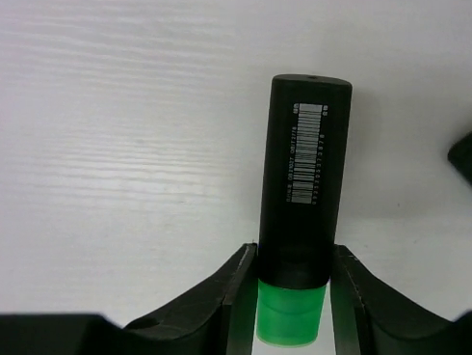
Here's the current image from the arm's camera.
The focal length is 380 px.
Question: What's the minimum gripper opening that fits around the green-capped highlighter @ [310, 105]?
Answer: Something like 0.025 m.

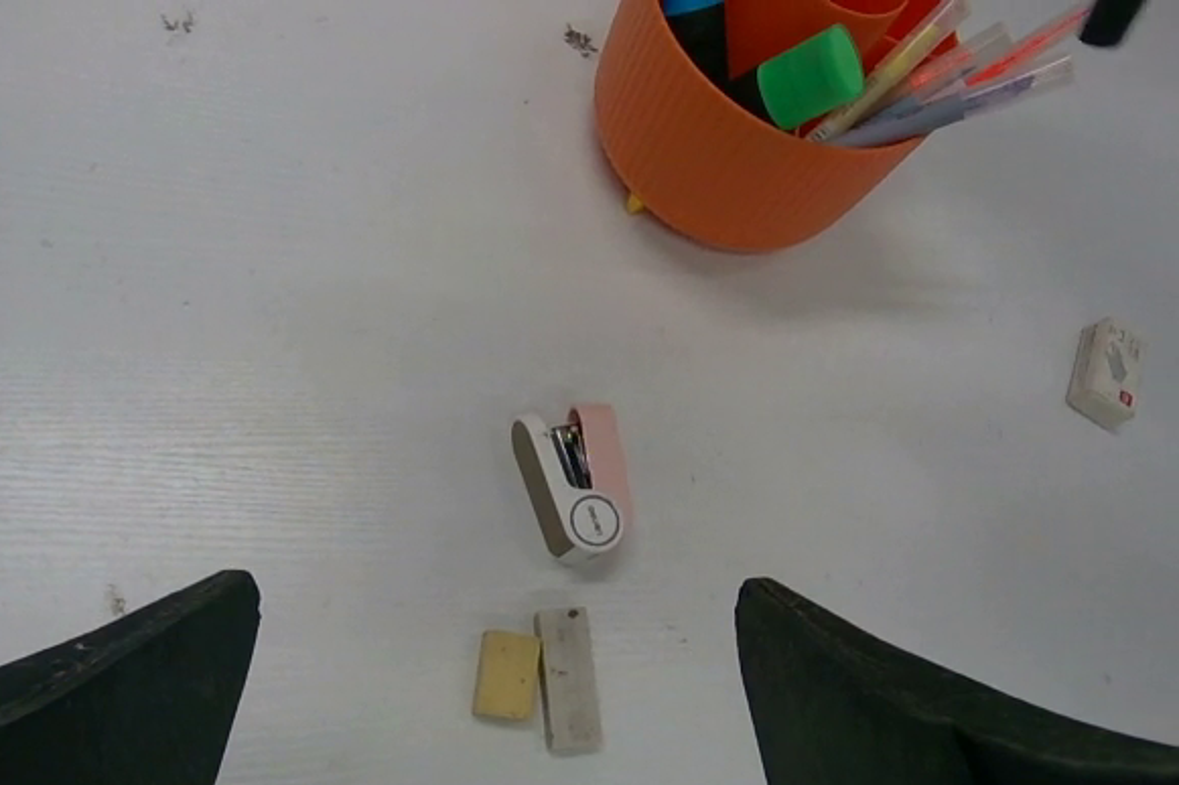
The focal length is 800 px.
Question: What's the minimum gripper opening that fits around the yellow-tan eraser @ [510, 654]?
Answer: Something like 0.023 m.

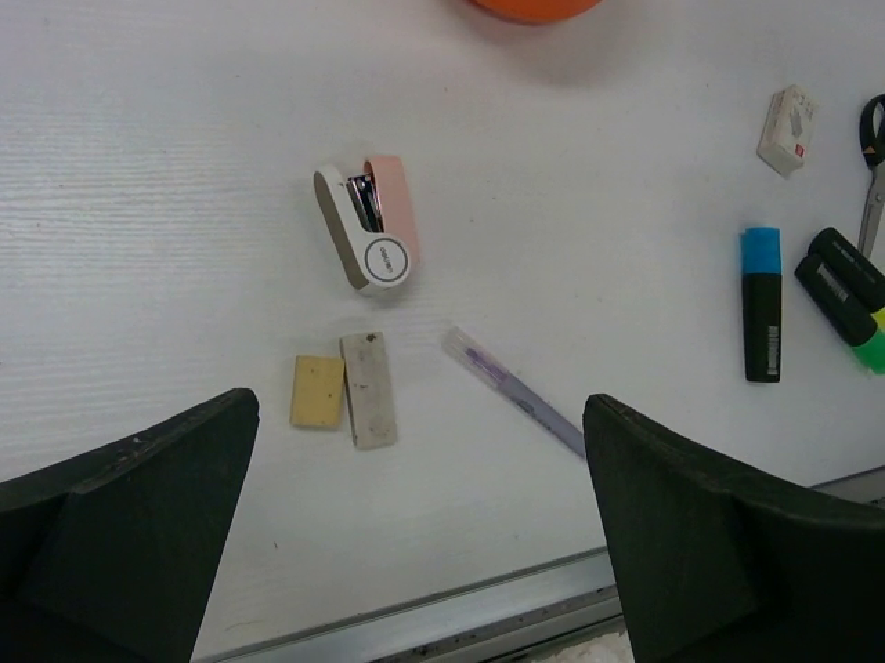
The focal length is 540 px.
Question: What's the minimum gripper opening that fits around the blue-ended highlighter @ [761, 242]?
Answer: Something like 0.024 m.

